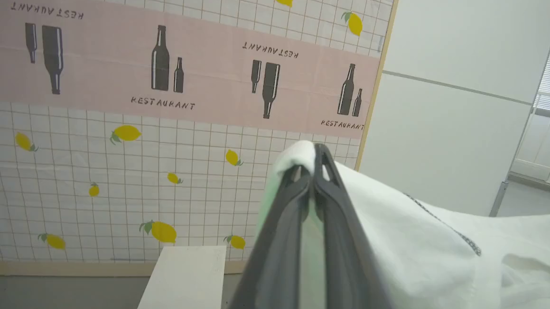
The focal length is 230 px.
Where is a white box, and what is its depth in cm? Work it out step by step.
Location: (189, 276)
Opposite edges: (149, 280), (222, 280)
Size in pixels = 222 − 149 = 73 px
Actual size ≈ 21.5 cm
Distance = focal length × actual size ÷ size in pixels = 230 × 21.5 ÷ 73 = 67.7 cm
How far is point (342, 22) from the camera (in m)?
0.76
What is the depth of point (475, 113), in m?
1.15
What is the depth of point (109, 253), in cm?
76.9
